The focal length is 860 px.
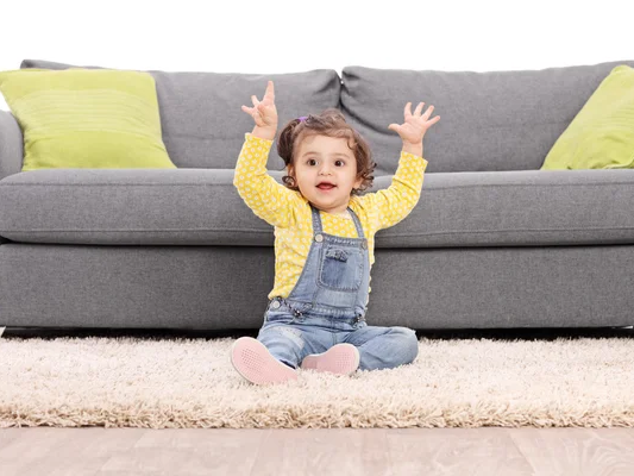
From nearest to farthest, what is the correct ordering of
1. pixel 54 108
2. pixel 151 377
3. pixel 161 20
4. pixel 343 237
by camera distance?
pixel 151 377
pixel 343 237
pixel 54 108
pixel 161 20

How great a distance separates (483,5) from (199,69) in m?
1.19

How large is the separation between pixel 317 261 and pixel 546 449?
2.63ft

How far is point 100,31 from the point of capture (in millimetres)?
3479

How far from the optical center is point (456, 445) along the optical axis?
1.21m

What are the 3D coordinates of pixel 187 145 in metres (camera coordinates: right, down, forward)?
(-0.45, -0.32, 2.96)

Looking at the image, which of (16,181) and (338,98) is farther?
(338,98)

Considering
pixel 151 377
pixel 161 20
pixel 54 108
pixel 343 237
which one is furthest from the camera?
pixel 161 20

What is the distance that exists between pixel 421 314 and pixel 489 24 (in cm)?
170

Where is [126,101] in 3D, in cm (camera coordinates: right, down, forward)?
(-64, -46, 287)

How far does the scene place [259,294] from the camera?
7.38 feet

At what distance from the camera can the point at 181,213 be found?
2.19 m

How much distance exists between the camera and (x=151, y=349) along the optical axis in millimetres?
2046

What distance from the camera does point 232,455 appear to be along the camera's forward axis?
3.80 ft

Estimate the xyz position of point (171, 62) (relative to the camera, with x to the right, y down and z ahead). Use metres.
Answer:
(-0.59, -0.72, 3.49)

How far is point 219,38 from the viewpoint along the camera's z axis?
350cm

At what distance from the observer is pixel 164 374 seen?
1.67 meters

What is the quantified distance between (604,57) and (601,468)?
2720 mm

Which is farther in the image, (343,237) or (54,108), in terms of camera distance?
(54,108)

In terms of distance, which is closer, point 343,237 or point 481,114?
point 343,237

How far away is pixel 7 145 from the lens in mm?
2389

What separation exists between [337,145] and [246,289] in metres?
0.53

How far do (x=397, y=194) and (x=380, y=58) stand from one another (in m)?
1.54
